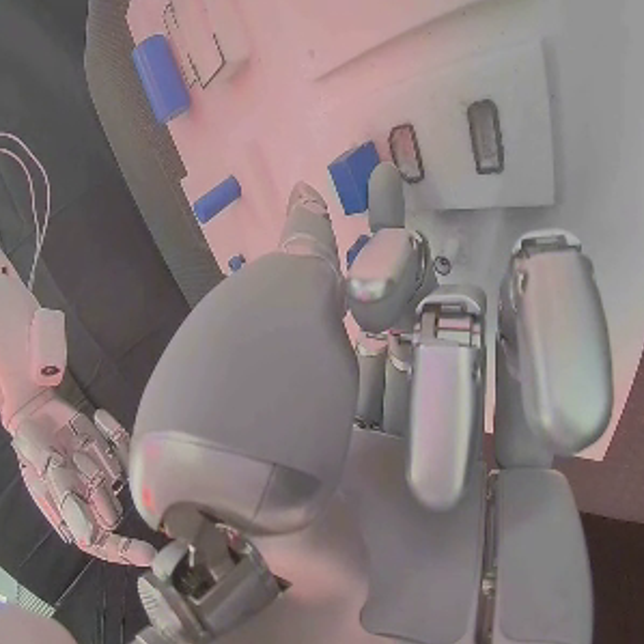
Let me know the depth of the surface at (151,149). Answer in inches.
13.2 inches.
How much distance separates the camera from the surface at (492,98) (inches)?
3.2 inches.
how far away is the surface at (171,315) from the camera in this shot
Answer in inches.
44.0 inches.
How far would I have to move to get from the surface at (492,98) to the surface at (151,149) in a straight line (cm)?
41.0 centimetres.
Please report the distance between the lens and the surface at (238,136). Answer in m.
0.197 metres.
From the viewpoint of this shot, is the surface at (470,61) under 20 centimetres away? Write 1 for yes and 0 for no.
1
